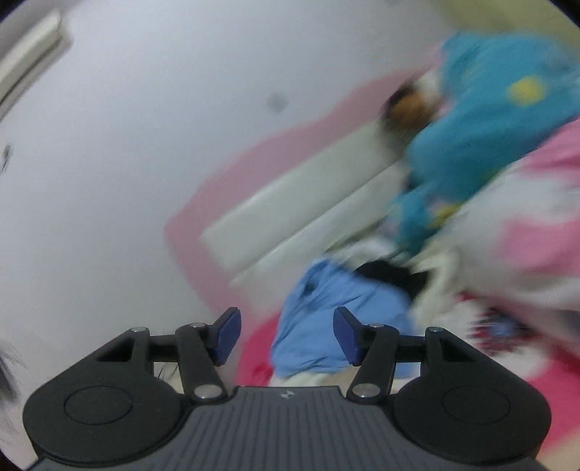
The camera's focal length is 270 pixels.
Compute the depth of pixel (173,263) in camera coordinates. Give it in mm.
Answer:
951 mm
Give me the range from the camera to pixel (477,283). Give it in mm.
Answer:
280 mm
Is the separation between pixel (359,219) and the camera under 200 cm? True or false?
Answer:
True
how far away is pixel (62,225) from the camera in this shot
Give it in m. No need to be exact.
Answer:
0.83 m
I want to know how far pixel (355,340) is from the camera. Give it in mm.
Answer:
93 mm
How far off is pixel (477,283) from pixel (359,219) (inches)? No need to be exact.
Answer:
28 in
